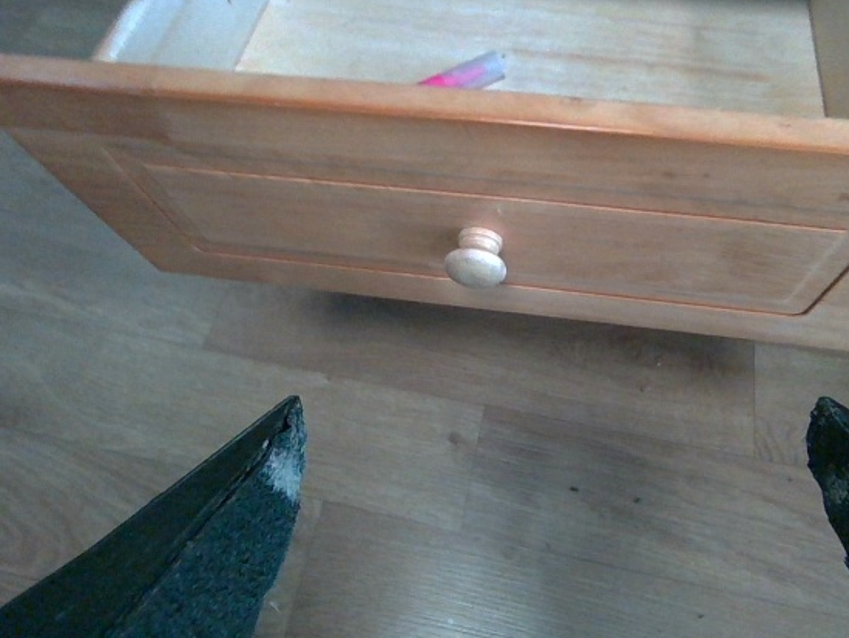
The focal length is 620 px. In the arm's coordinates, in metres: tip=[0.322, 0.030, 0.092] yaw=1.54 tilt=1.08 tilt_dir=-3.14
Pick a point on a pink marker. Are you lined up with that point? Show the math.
Pink marker: at (463, 70)
Where the gripper would land if lowered vertically: (530, 602)
Gap right in the picture ≈ -0.036 m
Gap up in the picture ≈ 0.249 m
Picture right, in the arm's axes = (cos(yaw), sin(yaw)) = (cos(1.54), sin(1.54)) = (0.031, 1.000)
Picture up, in the arm's axes = (-sin(yaw), cos(yaw)) = (-1.000, 0.031)
Move = gap right × picture right + gap up × picture up = -0.036 × (0.031, 1.000) + 0.249 × (-1.000, 0.031) = (-0.250, -0.028) m
Goal = tip + move = (0.322, 0.030) + (-0.250, -0.028) = (0.072, 0.002) m
Length of the move = √((-0.250)² + (-0.028)²) = 0.252 m
Lined up (within 0.02 m)? 0.252 ≥ 0.02, so no
